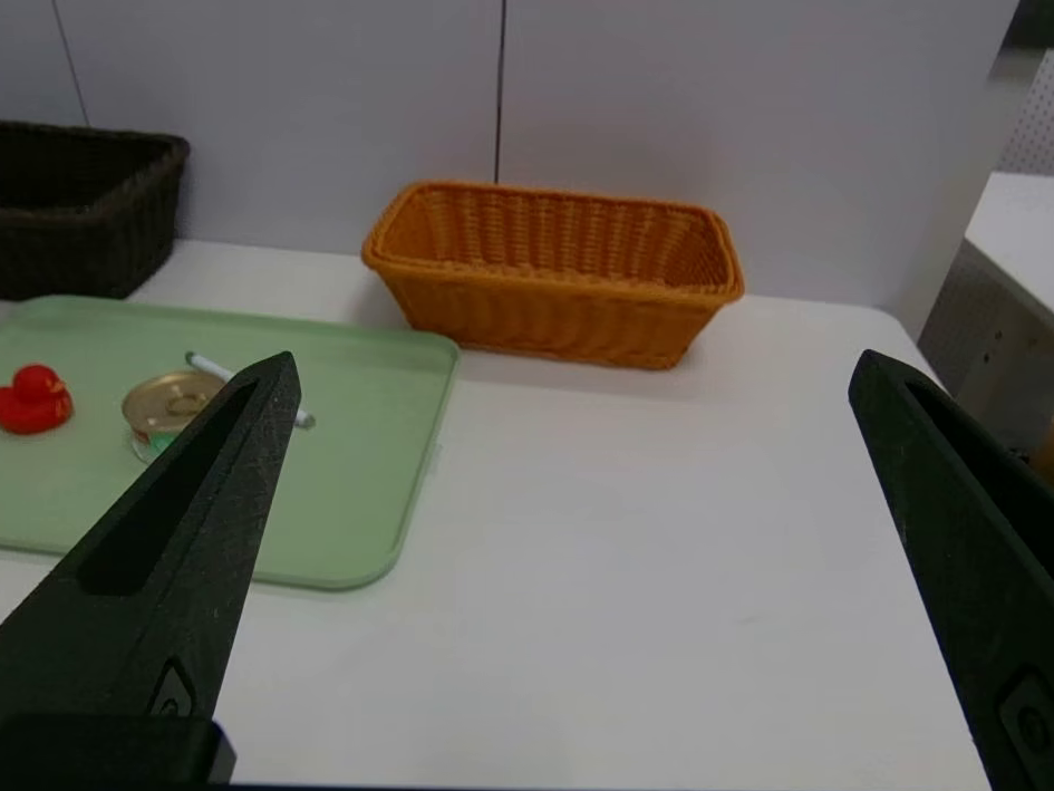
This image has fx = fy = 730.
Query: How wide must the gripper open to fit around the red duck?
A) 2 in
B) 3 in
Result: A)
Query: What's the depth to the red duck?
A) 19 in
B) 10 in
C) 37 in
Result: A)
